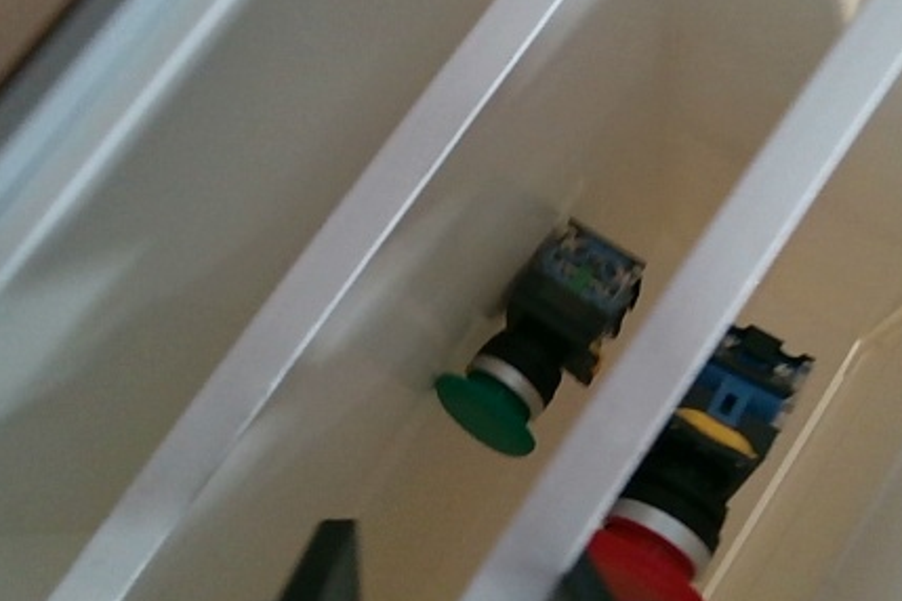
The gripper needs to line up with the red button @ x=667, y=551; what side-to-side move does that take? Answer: right by 5.1 cm
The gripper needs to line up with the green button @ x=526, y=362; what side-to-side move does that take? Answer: right by 1.8 cm
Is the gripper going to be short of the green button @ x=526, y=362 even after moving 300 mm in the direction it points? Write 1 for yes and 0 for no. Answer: 0
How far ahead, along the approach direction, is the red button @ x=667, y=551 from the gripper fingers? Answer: 3.6 cm
